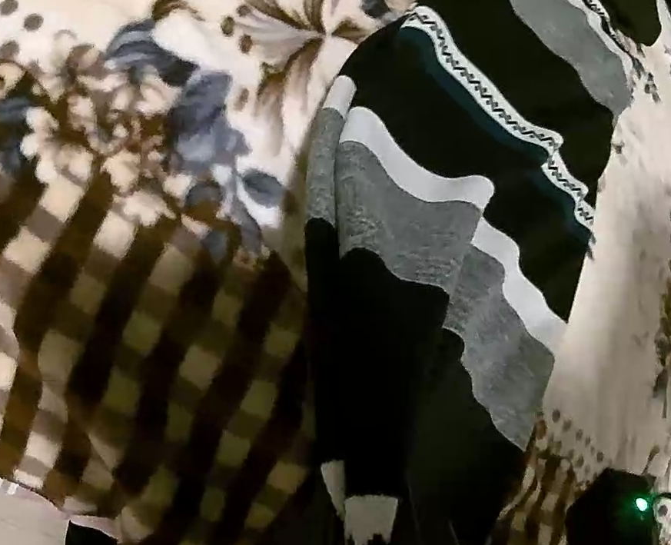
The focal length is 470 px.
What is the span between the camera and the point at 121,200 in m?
0.18

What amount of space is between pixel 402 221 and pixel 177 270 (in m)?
0.11

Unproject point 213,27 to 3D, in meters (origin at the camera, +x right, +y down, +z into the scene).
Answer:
(-0.060, -0.124, 0.209)

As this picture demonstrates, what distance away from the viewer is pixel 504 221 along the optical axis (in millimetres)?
285

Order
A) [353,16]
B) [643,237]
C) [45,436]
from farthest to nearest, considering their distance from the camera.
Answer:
[643,237] → [353,16] → [45,436]

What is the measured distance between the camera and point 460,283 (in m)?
0.27

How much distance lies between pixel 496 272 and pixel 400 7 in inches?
7.24

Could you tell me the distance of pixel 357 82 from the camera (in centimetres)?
24.2

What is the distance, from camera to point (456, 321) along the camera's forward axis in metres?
0.26

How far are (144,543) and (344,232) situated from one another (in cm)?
17.4

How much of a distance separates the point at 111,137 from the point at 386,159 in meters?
0.13

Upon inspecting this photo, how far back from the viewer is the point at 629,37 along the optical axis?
47.6 cm

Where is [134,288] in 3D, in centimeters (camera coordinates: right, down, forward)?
(-8.4, 0.5, 18.6)

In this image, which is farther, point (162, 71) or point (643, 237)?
point (643, 237)

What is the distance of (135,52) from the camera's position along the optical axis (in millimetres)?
188

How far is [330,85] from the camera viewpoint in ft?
0.79

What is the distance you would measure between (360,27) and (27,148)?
192 millimetres

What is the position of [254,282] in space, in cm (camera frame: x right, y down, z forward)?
(-3.6, 0.4, 21.3)

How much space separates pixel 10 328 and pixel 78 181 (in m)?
0.07

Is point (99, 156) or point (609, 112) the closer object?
point (99, 156)

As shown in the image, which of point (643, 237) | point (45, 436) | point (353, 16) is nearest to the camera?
point (45, 436)

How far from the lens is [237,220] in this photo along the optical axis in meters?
0.21

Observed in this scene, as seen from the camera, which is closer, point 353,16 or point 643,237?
point 353,16
